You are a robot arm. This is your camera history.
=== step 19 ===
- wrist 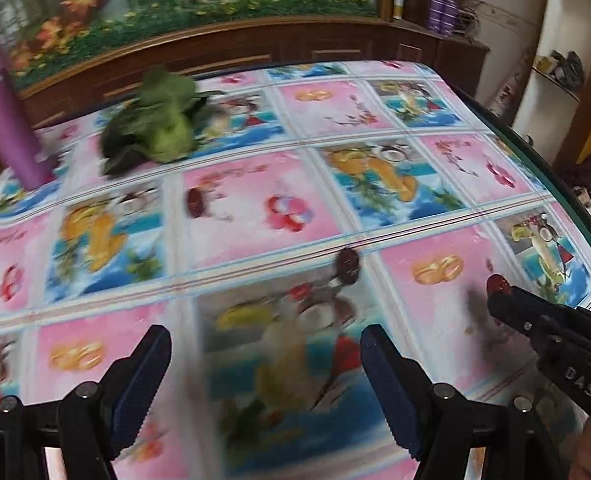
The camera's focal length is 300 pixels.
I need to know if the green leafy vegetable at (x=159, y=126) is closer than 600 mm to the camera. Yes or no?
Yes.
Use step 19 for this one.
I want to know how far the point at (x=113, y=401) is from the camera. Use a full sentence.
From the lens, the point at (x=113, y=401) is about 61 mm away.
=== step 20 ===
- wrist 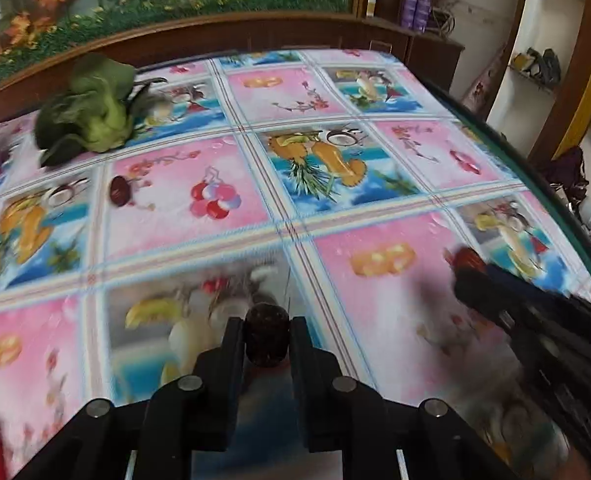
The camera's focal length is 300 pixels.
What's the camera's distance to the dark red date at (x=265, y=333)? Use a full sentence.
Looking through the camera, the dark red date at (x=265, y=333) is about 108 mm away.
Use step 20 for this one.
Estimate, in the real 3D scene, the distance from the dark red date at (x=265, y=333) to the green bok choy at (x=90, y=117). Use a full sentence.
Going straight from the dark red date at (x=265, y=333) to the green bok choy at (x=90, y=117) covers 261 mm.
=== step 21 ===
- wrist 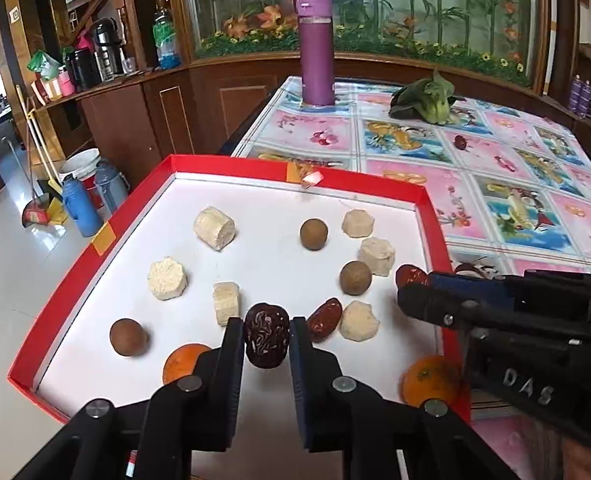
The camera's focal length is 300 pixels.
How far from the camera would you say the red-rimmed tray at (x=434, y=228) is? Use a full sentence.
The range from the camera to the red-rimmed tray at (x=434, y=228) is 230 mm.
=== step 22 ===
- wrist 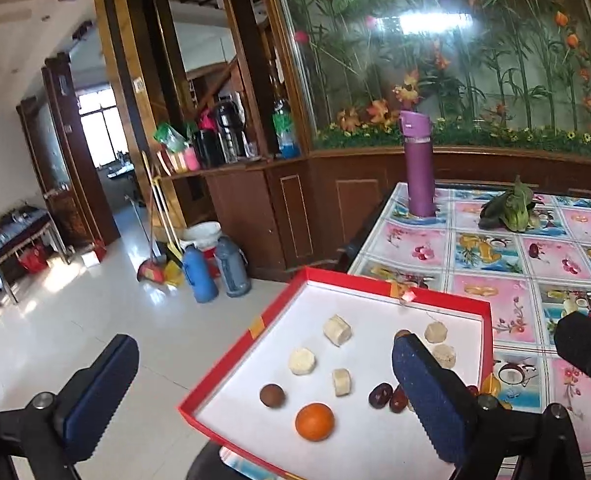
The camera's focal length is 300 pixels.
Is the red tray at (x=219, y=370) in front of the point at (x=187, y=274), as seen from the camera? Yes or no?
Yes.
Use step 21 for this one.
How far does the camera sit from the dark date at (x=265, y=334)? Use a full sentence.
The range from the camera to the dark date at (x=265, y=334) is 111 mm.
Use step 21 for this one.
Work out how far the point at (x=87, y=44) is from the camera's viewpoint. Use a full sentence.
The depth of the point at (x=87, y=44) is 1131 mm.
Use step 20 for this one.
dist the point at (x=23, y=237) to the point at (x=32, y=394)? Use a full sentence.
Taking depth into account, the point at (x=23, y=237) and the point at (x=32, y=394) are 144 mm apart.
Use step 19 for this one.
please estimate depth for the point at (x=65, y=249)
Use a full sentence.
The point at (x=65, y=249) sits 227 mm from the camera.
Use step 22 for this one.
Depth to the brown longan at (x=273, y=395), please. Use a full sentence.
Along the camera's viewing axis, the brown longan at (x=273, y=395) is 250 mm out.
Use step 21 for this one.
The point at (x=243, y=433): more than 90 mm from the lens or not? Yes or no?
Yes.
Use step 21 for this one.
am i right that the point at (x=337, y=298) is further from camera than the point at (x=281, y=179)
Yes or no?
No.
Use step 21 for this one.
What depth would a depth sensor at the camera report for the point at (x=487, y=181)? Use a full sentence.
The distance between the lens and the point at (x=487, y=181) is 330 mm.
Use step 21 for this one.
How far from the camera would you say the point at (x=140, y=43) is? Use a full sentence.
The point at (x=140, y=43) is at a depth of 1096 mm.
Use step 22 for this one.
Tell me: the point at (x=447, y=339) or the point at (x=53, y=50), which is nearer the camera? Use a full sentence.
Of the point at (x=447, y=339) and the point at (x=53, y=50), the camera is closer to the point at (x=447, y=339).
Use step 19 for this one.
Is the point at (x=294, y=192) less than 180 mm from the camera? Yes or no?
No.
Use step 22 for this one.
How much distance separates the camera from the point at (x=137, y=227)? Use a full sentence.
Seen from the camera, the point at (x=137, y=227) lies at a depth of 3493 mm.
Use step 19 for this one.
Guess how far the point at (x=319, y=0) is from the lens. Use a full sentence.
The camera is separated from the point at (x=319, y=0) by 964 mm.
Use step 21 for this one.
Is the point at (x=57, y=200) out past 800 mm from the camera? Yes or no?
Yes.
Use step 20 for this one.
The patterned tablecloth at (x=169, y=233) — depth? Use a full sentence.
In camera coordinates, the patterned tablecloth at (x=169, y=233) has a depth of 203 mm.
